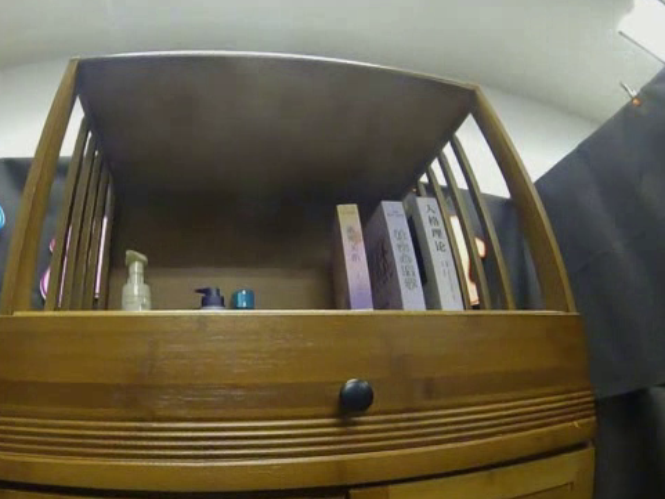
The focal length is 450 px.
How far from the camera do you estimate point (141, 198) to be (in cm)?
73.2

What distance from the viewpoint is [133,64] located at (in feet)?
1.612

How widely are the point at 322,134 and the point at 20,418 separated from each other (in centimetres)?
59.6

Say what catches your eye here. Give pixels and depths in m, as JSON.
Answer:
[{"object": "shoe cabinet", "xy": [284, 438], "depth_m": 0.270}]

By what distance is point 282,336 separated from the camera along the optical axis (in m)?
0.309

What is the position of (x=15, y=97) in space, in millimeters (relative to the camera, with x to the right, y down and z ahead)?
(-1184, -788, 1364)

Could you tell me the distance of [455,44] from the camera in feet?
6.512

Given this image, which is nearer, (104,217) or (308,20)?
(104,217)

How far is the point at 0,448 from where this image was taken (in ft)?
0.665

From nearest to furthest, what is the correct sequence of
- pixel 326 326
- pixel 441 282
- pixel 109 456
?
pixel 109 456 → pixel 326 326 → pixel 441 282

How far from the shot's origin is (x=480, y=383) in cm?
33.6

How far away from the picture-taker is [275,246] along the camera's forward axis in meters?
0.764

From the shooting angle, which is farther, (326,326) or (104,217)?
(104,217)

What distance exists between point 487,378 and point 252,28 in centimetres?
189.5

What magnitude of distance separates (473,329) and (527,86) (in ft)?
8.179

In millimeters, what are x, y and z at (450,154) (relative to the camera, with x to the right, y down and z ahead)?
(216, -197, 763)

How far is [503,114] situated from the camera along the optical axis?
2105mm

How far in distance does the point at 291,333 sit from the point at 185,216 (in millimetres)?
507
